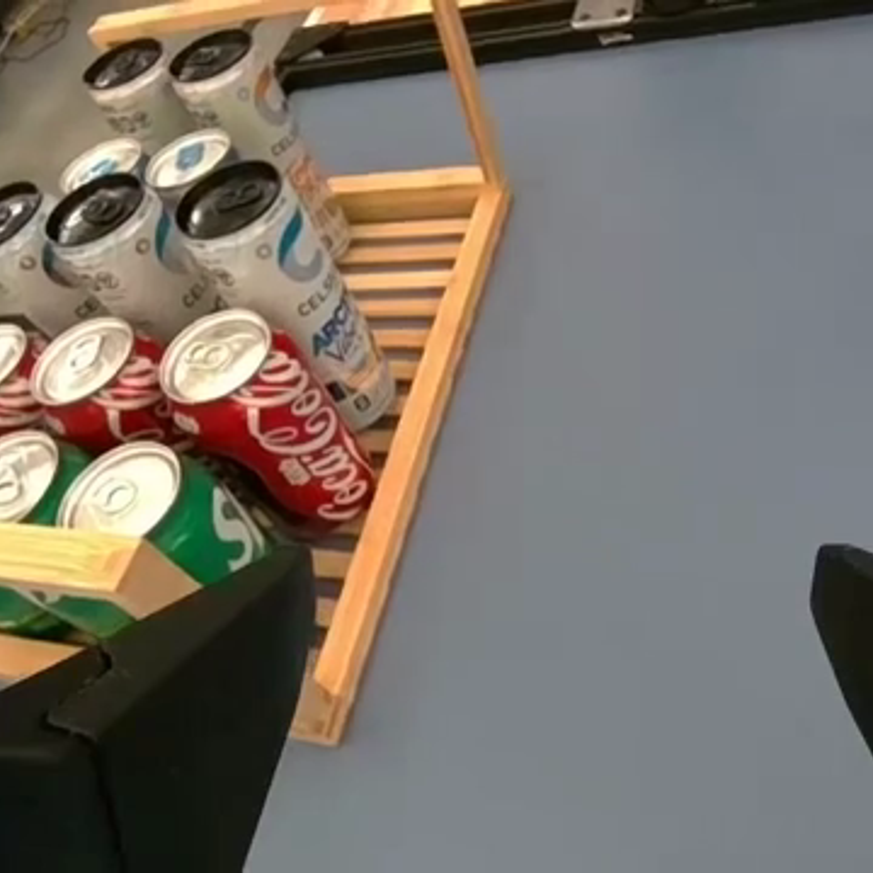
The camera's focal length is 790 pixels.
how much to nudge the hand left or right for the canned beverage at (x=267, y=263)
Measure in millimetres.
The arm's lateral step to align the jaws with the canned beverage at (x=267, y=263) is 110 millimetres left.

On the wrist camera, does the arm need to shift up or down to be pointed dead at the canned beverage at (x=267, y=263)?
To face the canned beverage at (x=267, y=263) head-on, the arm should shift in its camera frame up.

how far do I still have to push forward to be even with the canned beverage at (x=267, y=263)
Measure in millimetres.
The fingertips would draw level with the canned beverage at (x=267, y=263) after a forward move of 255 millimetres.

